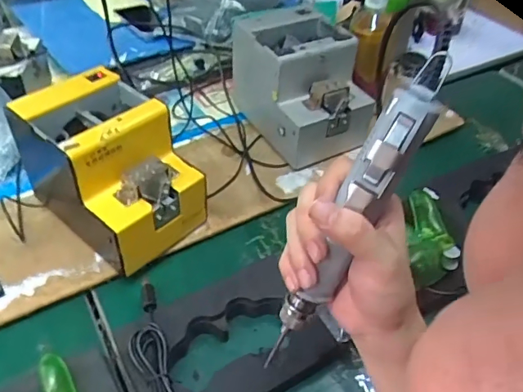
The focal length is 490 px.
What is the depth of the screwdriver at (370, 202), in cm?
33.1
